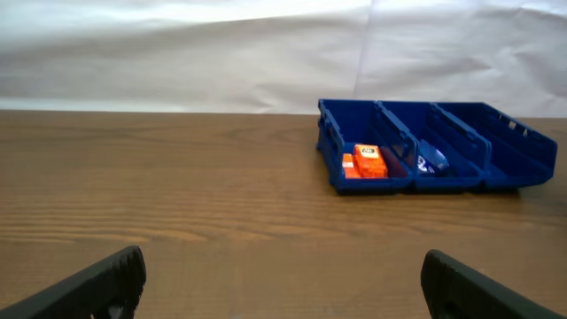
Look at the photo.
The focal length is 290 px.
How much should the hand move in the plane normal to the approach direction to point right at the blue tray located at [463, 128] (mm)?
Aligning the claw with the blue tray located at [463, 128] in gripper coordinates takes 244 millimeters to the right and 66 millimeters down.

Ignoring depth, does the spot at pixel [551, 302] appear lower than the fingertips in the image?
Yes.

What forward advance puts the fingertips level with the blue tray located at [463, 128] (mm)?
Only counting the approach direction, the blue tray located at [463, 128] is forward of the fingertip plane by 328 millimeters.

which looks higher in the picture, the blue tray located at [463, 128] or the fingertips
In the picture, the blue tray located at [463, 128] appears higher than the fingertips.

